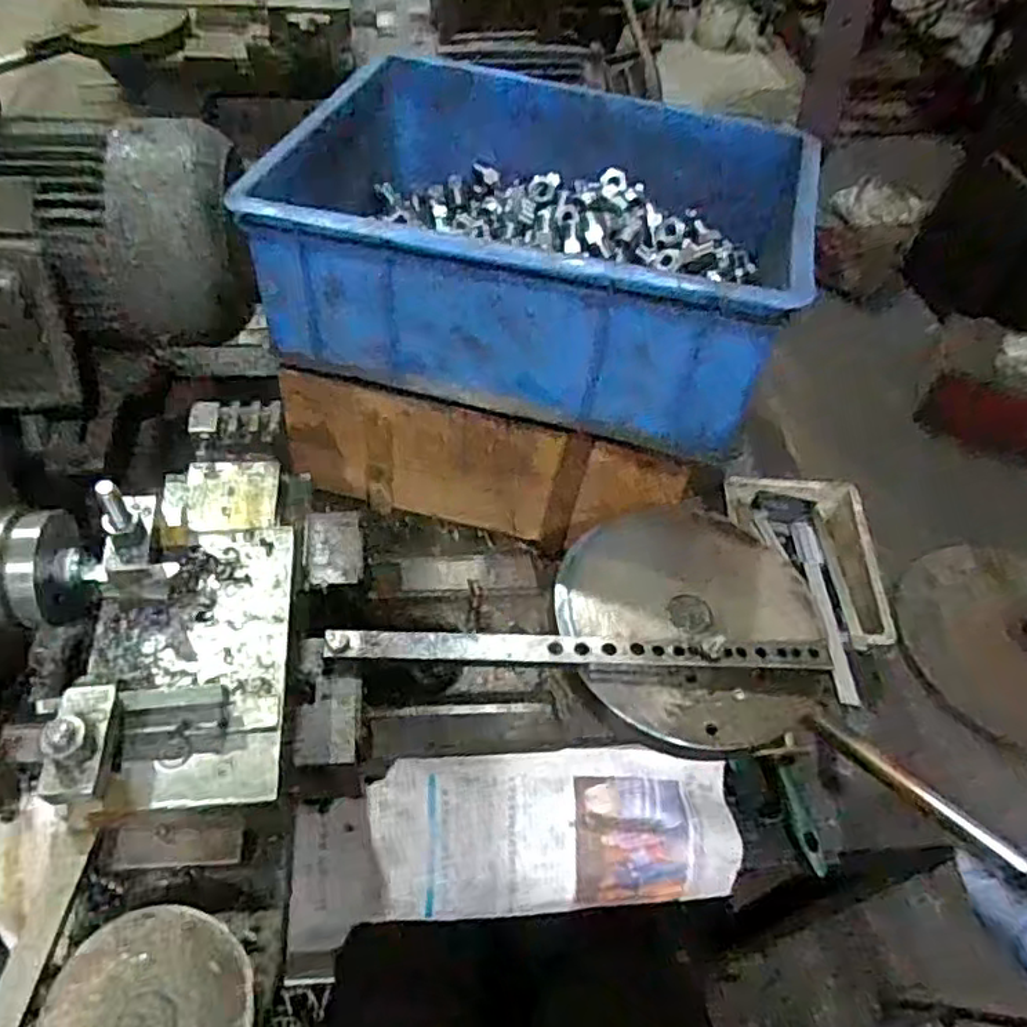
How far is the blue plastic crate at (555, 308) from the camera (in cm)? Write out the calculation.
Endpoints: (236, 182), (806, 308)
True size ~ 48.9 cm
Size in pixels = sqrt((806 - 236)**2 + (308 - 182)**2) = 584 px
Focal length ~ 770 px
Distance from the camera = focal length * true size / size in pixels = 770 * 48.9 / 584 = 64.5 cm
